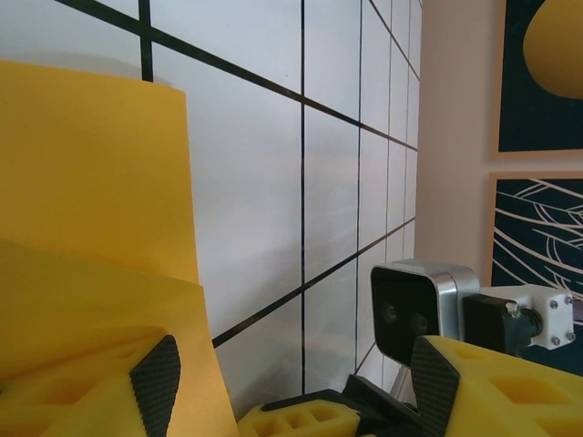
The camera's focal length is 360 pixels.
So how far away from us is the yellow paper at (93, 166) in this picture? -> roughly 3.2 inches
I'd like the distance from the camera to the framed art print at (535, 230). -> roughly 21.2 inches
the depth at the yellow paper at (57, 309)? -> roughly 2.9 inches
